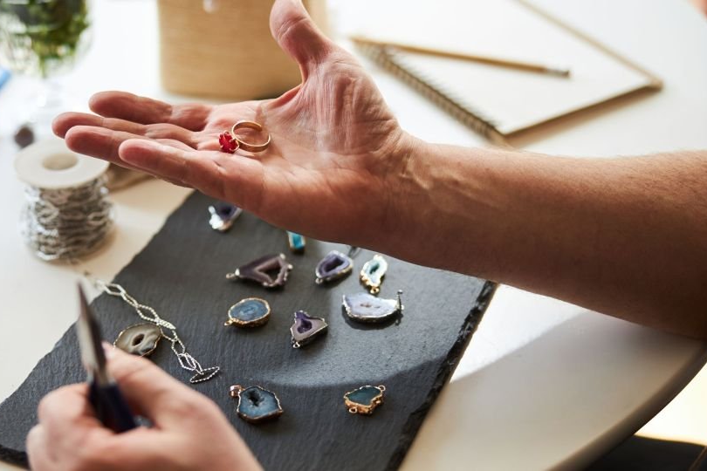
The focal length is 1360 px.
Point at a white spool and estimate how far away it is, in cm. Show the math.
Location: (63, 201)
Edge pixels: (47, 139), (77, 258)
Size in pixels = √((77 − 47)² + (258 − 139)²) = 123 px
Actual size ≈ 6.8 cm
Depth = focal length × actual size ÷ size in pixels = 1360 × 6.8 ÷ 123 = 75.2 cm
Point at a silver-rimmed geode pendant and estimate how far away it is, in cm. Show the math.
Location: (265, 270)
Edge pixels: (227, 274), (293, 267)
Size in pixels = √((293 − 227)² + (274 − 267)²) = 66 px
Actual size ≈ 3.6 cm
Depth = focal length × actual size ÷ size in pixels = 1360 × 3.6 ÷ 66 = 74.2 cm
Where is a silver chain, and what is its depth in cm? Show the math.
Location: (164, 330)
Edge pixels: (97, 279), (211, 378)
Size in pixels = √((211 − 97)² + (378 − 279)²) = 151 px
Actual size ≈ 7.7 cm
Depth = focal length × actual size ÷ size in pixels = 1360 × 7.7 ÷ 151 = 69.4 cm
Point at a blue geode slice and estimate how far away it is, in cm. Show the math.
Location: (371, 307)
Edge pixels: (344, 306), (404, 308)
Size in pixels = √((404 − 344)² + (308 − 306)²) = 60 px
Actual size ≈ 3.1 cm
Depth = focal length × actual size ÷ size in pixels = 1360 × 3.1 ÷ 60 = 70.3 cm
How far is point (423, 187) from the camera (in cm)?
70.7
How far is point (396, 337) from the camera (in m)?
0.69
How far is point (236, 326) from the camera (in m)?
0.70
